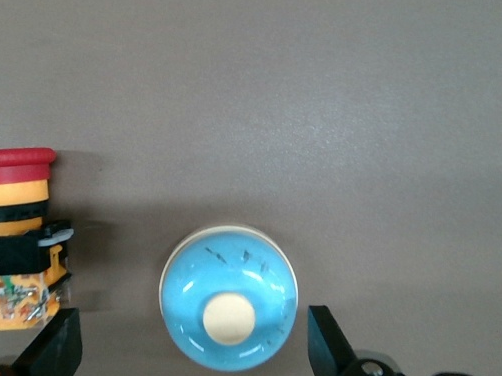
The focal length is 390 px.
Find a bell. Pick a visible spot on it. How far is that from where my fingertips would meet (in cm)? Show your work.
Where the fingertips would meet: at (193, 314), depth ~ 16.4 cm
Bell: at (230, 298), depth ~ 15.1 cm
Forward = object depth - fingertip depth = 15.1 - 16.4 = -1.3 cm
Right of the fingertips ~ 1.5 cm
Down from the fingertips ~ -1.1 cm
Total distance = sqrt(forward**2 + right**2 + down**2) = sqrt((-1.3)**2 + 1.5**2 + (-1.1)**2) = 2.3 cm
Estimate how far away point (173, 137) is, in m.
0.189
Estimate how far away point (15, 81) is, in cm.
19.0
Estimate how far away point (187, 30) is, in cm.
18.9
